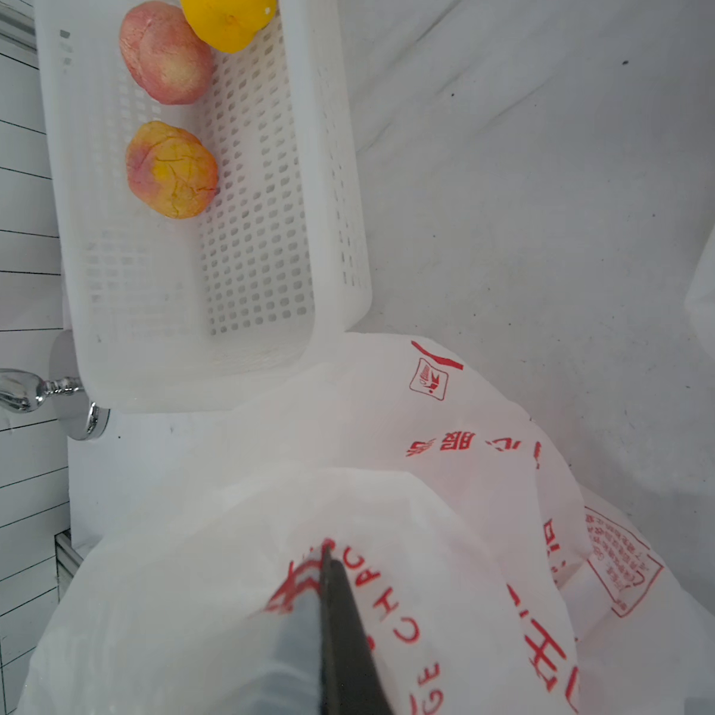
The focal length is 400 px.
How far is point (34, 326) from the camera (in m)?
0.631
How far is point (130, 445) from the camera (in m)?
0.496
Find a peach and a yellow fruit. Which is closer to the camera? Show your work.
Peach: pixel (171, 167), depth ≈ 32.2 cm
Yellow fruit: pixel (227, 23), depth ≈ 28.8 cm
Comparison: 28.8 < 32.2
Answer: yellow fruit
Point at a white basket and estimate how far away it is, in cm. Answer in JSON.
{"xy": [211, 301], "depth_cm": 38.2}
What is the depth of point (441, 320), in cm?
25.4
